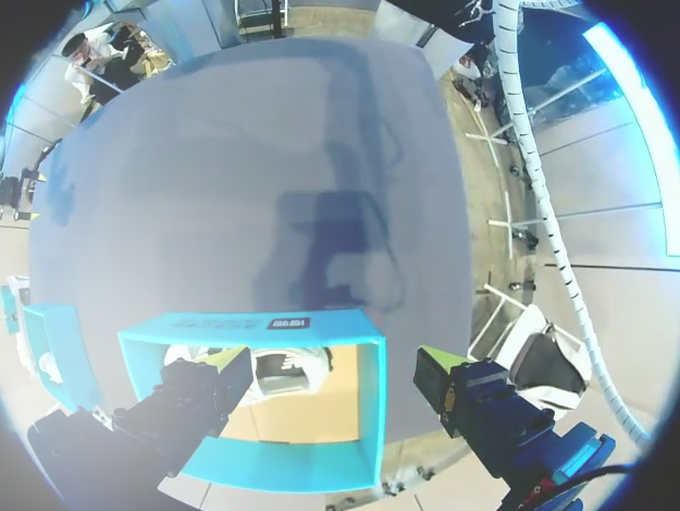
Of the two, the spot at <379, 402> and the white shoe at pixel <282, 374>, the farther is the white shoe at pixel <282, 374>.
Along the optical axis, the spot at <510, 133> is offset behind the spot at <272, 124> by 85.5cm.
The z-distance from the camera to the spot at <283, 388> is 27.1cm.
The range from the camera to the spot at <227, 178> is 35.6cm.
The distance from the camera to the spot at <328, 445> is 35.2cm.
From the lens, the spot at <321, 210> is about 37.3cm away.
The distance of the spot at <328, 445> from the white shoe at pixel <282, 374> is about 22.3cm.
